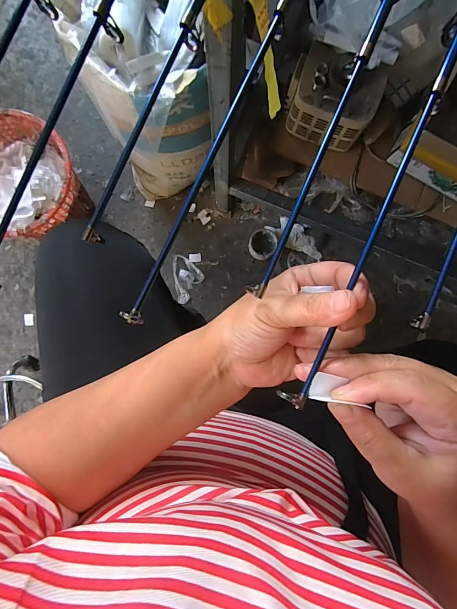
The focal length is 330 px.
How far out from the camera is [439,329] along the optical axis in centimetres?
100.5

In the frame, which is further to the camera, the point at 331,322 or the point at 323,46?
the point at 323,46

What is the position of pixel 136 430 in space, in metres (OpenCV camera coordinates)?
(-0.066, 0.091, 0.237)

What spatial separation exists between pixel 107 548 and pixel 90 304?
343mm

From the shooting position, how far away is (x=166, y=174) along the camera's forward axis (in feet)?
2.87

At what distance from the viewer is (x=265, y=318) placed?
0.656ft

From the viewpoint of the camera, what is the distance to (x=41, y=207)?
801 millimetres

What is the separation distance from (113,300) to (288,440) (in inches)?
11.59

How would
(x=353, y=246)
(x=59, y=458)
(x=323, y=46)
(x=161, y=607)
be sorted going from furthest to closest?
1. (x=353, y=246)
2. (x=323, y=46)
3. (x=59, y=458)
4. (x=161, y=607)

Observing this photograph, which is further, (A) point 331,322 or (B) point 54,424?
(B) point 54,424

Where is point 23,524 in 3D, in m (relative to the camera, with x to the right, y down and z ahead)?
(-0.126, 0.135, 0.204)

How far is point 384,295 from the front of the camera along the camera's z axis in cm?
98.7

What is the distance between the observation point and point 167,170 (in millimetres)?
861

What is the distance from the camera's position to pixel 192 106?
2.154ft

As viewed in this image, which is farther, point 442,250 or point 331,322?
point 442,250

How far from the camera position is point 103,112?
707mm

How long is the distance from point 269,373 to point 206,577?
11.4cm

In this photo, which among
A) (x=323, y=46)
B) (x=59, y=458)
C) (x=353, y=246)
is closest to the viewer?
(x=59, y=458)

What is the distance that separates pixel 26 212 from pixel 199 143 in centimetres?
45.8

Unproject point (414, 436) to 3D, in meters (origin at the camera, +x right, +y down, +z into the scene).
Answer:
(0.101, 0.071, 0.179)

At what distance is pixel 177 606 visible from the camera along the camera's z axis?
0.14 meters

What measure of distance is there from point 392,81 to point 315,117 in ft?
0.87
